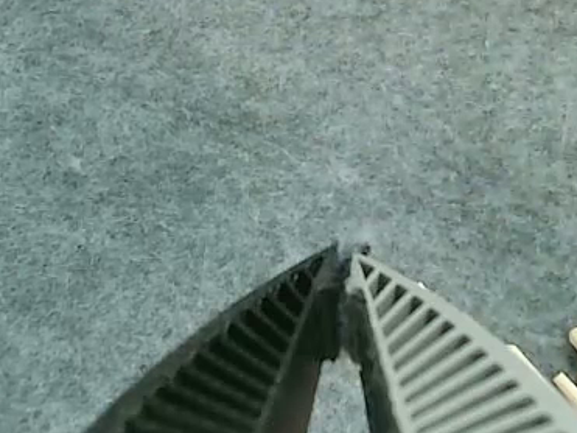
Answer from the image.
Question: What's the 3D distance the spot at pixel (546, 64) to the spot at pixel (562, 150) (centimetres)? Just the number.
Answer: 3.2

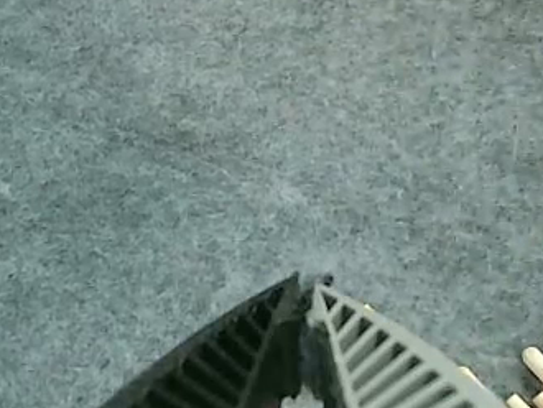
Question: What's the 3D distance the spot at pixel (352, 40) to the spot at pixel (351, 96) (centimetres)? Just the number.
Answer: 2.1

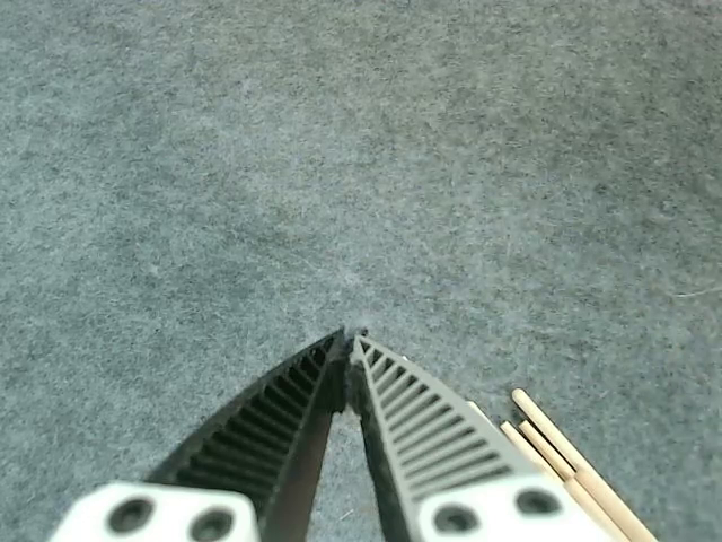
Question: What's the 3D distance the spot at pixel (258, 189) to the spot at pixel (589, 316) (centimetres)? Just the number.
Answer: 15.9

